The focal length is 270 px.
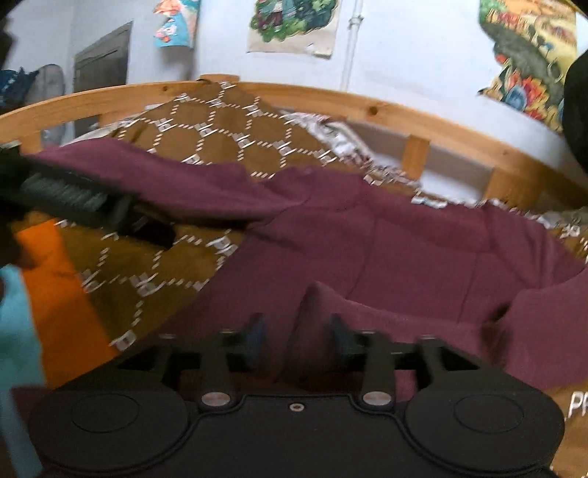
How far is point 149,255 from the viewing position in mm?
284

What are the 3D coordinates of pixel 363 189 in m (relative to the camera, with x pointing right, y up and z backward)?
(0.099, 0.097, -0.402)

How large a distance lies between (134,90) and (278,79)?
1.217 feet

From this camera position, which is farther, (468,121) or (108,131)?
(468,121)

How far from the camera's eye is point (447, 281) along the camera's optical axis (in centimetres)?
27.9

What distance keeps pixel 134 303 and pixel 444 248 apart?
35.4 cm

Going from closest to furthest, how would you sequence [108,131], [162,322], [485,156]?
[162,322], [108,131], [485,156]

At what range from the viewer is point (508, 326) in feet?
0.668

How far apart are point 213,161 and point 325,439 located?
1.406 feet

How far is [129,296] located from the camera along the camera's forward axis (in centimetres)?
23.4

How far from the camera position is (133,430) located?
0.129ft

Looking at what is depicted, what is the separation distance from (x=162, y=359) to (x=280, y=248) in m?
0.253

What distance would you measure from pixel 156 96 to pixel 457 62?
69.2 cm

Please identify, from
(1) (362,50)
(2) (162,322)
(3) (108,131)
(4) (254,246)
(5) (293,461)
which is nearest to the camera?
(5) (293,461)

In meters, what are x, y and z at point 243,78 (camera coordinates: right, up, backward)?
(-0.159, 0.505, -0.667)

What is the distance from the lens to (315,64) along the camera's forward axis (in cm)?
56.6

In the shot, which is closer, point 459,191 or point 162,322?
point 162,322

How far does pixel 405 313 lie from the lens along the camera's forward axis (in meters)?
0.257

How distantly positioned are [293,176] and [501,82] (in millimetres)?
510

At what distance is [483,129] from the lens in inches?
17.72

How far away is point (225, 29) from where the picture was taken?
0.605 m

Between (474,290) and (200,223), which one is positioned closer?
(474,290)

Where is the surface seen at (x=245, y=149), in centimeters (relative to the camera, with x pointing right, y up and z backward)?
(-9.2, 17.8, -44.4)
